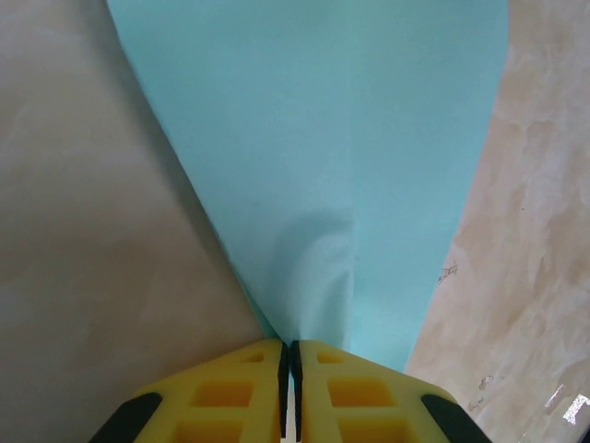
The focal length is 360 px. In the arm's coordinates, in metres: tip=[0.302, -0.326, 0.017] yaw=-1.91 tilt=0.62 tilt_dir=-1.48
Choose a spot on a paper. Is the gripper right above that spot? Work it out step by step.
Paper: pixel (369, 138)
Where the gripper would land: (287, 353)
Gap right in the picture ≈ 0.022 m
Gap up in the picture ≈ 0.054 m
Picture right, in the arm's axes = (cos(yaw), sin(yaw)) = (cos(-1.91), sin(-1.91)) = (-0.333, -0.943)
Picture up, in the arm's axes = (-sin(yaw), cos(yaw)) = (0.943, -0.333)
Move = gap right × picture right + gap up × picture up = 0.022 × (-0.333, -0.943) + 0.054 × (0.943, -0.333) = (0.044, -0.039) m
Target = tip + move = (0.302, -0.326) + (0.044, -0.039) = (0.346, -0.365) m
Distance to move = √(0.044² + (-0.039)²) = 0.059 m
Lined up (within 0.02 m)? 0.059 ≥ 0.02, so no
